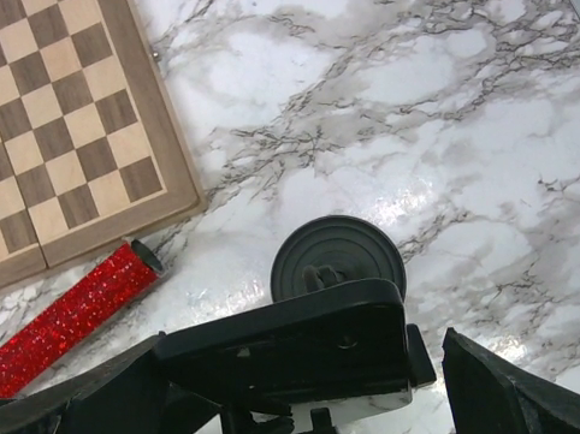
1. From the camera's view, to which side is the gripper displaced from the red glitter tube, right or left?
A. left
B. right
B. right
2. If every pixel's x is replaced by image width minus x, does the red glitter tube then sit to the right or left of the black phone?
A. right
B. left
A. right
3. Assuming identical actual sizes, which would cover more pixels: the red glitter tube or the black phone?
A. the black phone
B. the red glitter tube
A. the black phone
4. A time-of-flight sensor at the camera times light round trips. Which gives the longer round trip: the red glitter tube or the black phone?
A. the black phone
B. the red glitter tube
B. the red glitter tube
